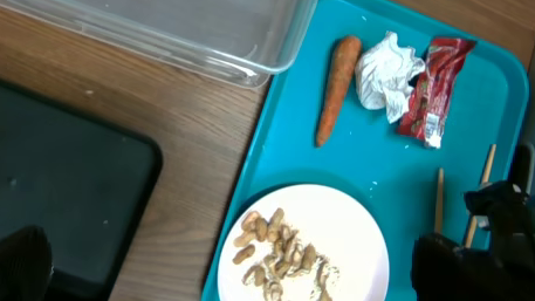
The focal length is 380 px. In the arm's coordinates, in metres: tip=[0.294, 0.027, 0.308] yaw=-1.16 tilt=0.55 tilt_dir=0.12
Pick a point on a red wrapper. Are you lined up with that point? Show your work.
Red wrapper: at (423, 122)
Spot straight below the gripper: (181, 163)
Offset right in the picture ≈ 0.263 m
Offset up in the picture ≈ 0.046 m
Picture right, in the arm's axes = (cos(yaw), sin(yaw)) = (cos(-1.16), sin(-1.16)) = (0.399, -0.917)
Picture up, in the arm's axes = (-sin(yaw), cos(yaw)) = (0.917, 0.399)
Move = offset right × picture right + offset up × picture up = 0.263 × (0.399, -0.917) + 0.046 × (0.917, 0.399) = (0.147, -0.223) m
New position = tip + move = (0.294, 0.027) + (0.147, -0.223) = (0.441, -0.196) m
Distance to move = √(0.147² + (-0.223)²) = 0.267 m
Lined up (within 0.02 m)? 0.267 ≥ 0.02, so no
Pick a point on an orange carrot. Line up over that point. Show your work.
Orange carrot: at (347, 52)
Spot straight below the gripper: (181, 163)
Offset right in the picture ≈ 0.174 m
Offset up in the picture ≈ 0.121 m
Picture right, in the arm's axes = (cos(yaw), sin(yaw)) = (cos(-1.16), sin(-1.16)) = (0.399, -0.917)
Picture up, in the arm's axes = (-sin(yaw), cos(yaw)) = (0.917, 0.399)
Move = offset right × picture right + offset up × picture up = 0.174 × (0.399, -0.917) + 0.121 × (0.917, 0.399) = (0.180, -0.111) m
New position = tip + move = (0.294, 0.027) + (0.180, -0.111) = (0.474, -0.084) m
Distance to move = √(0.180² + (-0.111)²) = 0.211 m
Lined up to begin with (within 0.02 m)? 0.211 ≥ 0.02, so no
